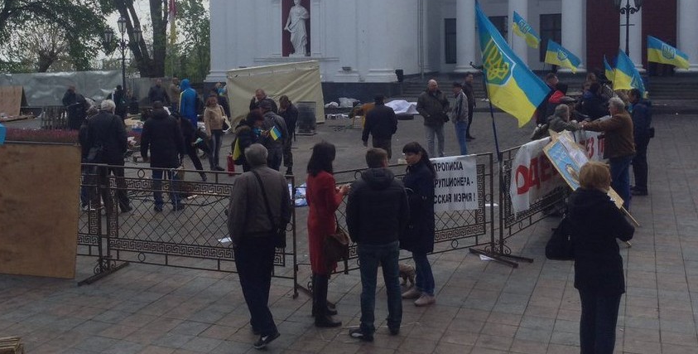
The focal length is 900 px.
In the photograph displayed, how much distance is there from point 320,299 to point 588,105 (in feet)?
27.7

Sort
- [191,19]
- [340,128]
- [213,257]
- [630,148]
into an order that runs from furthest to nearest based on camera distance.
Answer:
[191,19]
[340,128]
[630,148]
[213,257]

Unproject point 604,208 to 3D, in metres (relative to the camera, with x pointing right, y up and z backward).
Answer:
(1.78, -0.22, -6.32)

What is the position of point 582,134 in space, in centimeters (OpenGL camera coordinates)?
(312, 57, -1218)

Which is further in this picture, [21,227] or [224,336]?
[21,227]

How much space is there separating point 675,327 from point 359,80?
1139 inches

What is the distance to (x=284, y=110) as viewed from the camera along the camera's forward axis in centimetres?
1753

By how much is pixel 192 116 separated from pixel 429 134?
16.9 ft

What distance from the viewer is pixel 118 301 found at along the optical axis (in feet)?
29.1

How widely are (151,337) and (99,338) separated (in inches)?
17.5

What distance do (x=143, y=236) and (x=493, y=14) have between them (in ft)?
109

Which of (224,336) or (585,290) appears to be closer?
(585,290)

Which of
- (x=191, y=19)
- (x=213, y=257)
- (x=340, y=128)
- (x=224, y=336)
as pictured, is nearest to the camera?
(x=224, y=336)

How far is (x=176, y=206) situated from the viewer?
31.0ft

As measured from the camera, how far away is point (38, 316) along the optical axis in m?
8.40

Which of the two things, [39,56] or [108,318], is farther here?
[39,56]

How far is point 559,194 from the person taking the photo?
37.9 ft

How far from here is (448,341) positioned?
24.7 feet

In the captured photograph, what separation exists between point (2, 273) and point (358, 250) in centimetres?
454

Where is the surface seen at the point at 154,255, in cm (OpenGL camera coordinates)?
(-228, -92, -1052)

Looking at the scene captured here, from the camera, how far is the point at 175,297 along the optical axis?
354 inches

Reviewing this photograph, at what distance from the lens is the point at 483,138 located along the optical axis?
929 inches

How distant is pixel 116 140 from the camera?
12897 mm
